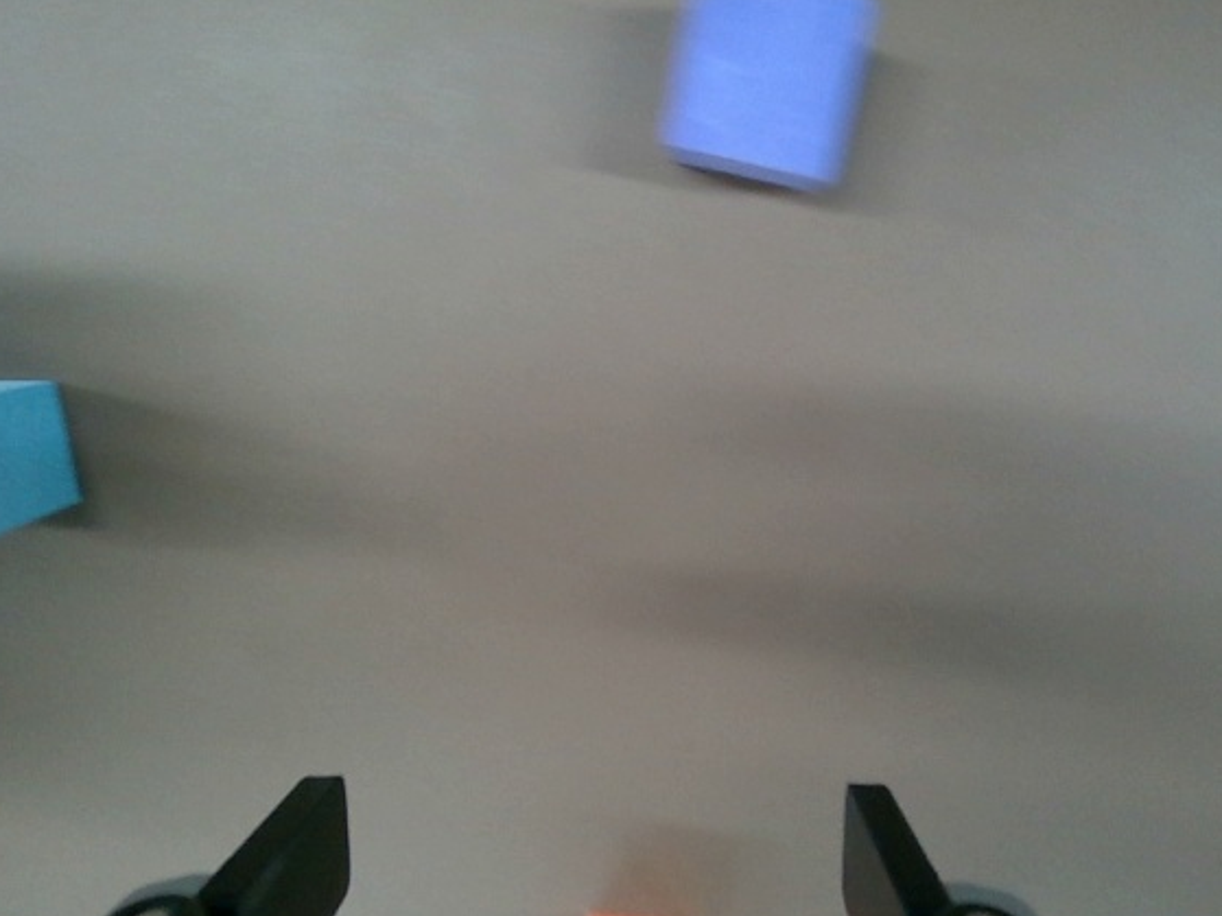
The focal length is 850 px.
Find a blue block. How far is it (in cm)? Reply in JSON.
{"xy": [14, 471], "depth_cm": 37.4}
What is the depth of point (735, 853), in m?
0.458
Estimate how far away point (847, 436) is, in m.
0.392
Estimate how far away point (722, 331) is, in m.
0.381
